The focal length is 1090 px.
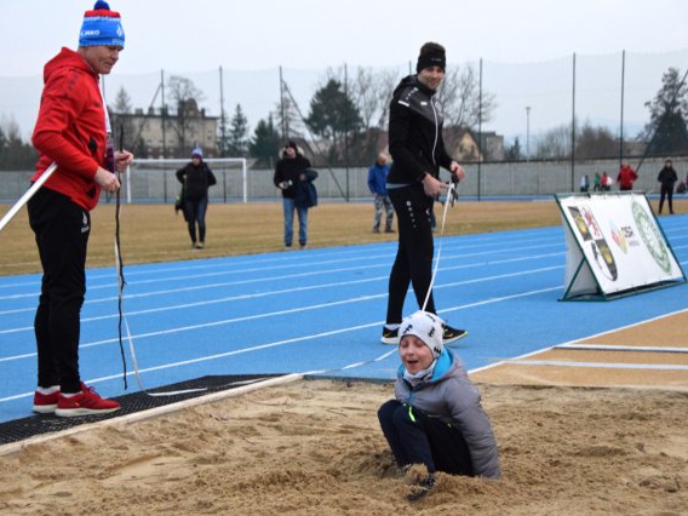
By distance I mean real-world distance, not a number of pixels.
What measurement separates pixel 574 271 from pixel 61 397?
6850 millimetres

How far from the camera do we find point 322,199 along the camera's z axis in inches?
2293

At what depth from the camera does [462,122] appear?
57.2 meters

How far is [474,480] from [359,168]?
5562 centimetres

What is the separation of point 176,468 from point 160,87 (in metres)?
52.4

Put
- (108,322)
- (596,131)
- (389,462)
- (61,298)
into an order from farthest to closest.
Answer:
(596,131), (108,322), (61,298), (389,462)

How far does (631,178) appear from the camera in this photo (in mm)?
37042

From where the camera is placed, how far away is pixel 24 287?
14.2m

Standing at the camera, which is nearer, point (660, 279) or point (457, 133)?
point (660, 279)

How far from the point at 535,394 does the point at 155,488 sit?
280 centimetres

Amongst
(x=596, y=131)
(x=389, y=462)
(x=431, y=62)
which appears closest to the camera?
(x=389, y=462)

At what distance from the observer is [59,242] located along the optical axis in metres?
6.01

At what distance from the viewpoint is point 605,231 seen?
12.2 metres

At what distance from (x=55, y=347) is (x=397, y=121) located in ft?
11.1

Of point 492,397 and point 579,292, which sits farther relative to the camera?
point 579,292

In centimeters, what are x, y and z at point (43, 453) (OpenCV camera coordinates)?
(-148, 96, 535)

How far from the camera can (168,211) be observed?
42.1m

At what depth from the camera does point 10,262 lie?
18.4m

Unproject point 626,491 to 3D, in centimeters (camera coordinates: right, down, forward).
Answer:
(115, 95, 443)

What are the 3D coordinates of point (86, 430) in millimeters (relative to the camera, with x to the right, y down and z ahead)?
(-1351, 906, 5702)

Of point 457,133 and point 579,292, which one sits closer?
point 579,292

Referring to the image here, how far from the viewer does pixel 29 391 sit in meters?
7.16

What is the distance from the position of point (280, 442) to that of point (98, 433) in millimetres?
974
